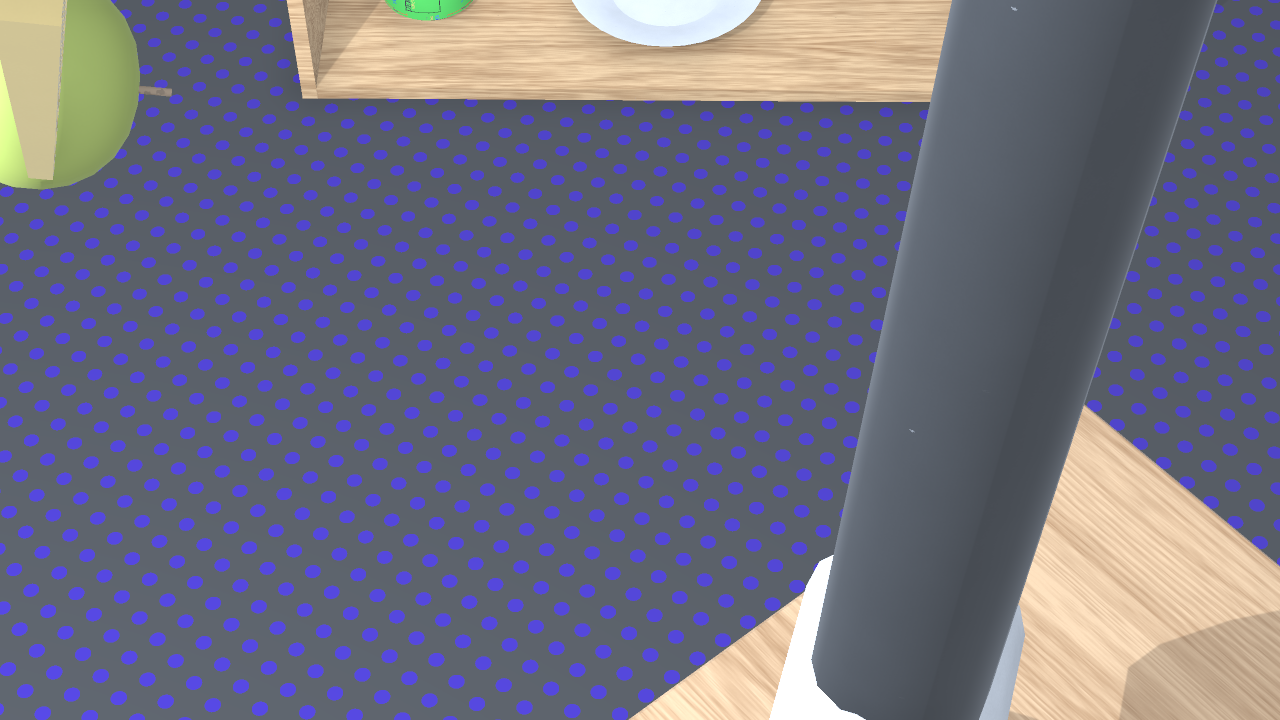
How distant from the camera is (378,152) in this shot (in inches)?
82.51

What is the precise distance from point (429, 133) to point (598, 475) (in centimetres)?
39.2

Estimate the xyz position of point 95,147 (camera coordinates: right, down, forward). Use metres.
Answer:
(-0.166, -0.065, 0.754)

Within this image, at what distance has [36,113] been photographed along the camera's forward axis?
693 millimetres

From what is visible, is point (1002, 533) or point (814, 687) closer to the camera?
point (1002, 533)

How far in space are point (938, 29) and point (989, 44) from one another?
5.151 feet

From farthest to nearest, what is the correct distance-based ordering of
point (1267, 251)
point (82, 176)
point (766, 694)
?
point (1267, 251) > point (766, 694) > point (82, 176)

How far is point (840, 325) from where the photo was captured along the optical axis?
197.0 cm

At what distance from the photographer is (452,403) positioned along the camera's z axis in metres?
1.925

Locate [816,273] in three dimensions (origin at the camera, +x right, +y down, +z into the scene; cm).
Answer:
(14.3, -7.0, 200.5)

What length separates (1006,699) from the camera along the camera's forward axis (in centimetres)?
91.0

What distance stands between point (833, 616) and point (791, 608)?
0.766 feet

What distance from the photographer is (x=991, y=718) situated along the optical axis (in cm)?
89.1

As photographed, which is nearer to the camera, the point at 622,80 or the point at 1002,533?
the point at 1002,533

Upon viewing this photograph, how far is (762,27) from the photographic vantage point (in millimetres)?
2168

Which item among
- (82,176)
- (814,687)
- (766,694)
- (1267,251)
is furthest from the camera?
(1267,251)

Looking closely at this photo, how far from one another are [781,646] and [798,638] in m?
0.154

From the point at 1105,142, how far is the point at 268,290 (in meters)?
1.434

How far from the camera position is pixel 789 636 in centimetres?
107.1

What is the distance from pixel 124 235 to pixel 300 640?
43.4cm

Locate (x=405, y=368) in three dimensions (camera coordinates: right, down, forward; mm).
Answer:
(-185, 7, 1947)

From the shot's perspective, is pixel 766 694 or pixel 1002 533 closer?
pixel 1002 533

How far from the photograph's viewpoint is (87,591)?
1818mm
